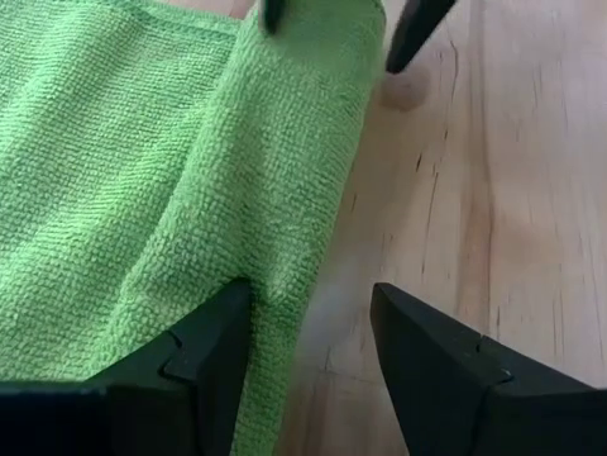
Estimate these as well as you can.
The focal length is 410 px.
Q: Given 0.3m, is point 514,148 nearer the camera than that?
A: Yes.
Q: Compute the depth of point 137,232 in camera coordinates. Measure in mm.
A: 123mm.
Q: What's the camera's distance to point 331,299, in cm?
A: 12.4cm.
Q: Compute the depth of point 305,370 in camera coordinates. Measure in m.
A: 0.114m.
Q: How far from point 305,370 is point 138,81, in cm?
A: 12.0cm.
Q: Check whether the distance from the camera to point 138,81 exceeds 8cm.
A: Yes.
